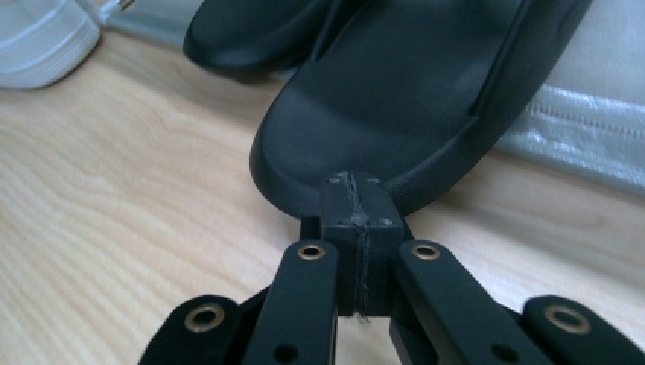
Q: The point at 29,280 or the point at 23,206: which one is nearer the camera?
A: The point at 29,280
Q: In three-dimensional space, how far apart are the point at 130,57 and the point at 23,206 in centimeters?
A: 13.5 centimeters
Q: Depth check: which is nearer the camera, the point at 368,47 or the point at 361,247?
A: The point at 361,247
